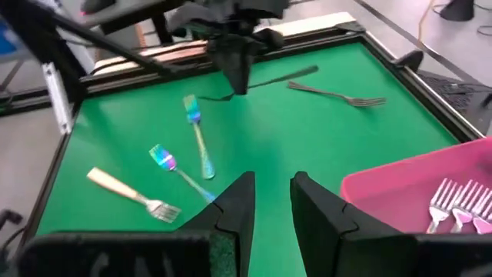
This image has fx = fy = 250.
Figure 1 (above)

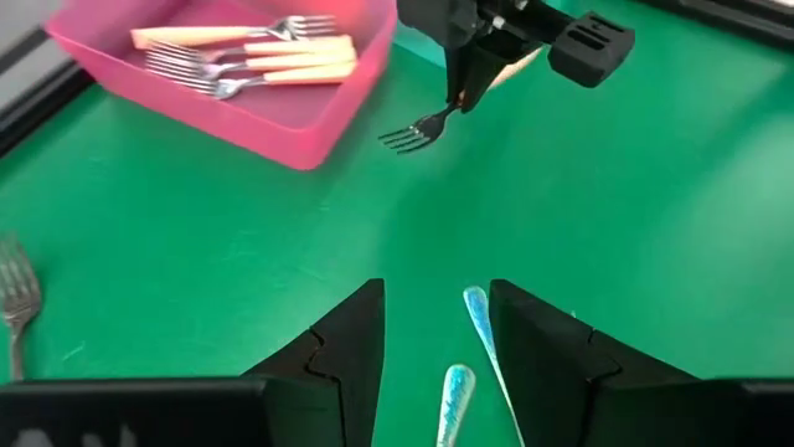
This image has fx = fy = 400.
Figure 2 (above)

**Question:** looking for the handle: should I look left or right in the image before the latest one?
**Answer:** left

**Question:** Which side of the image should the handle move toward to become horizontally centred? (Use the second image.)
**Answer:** right

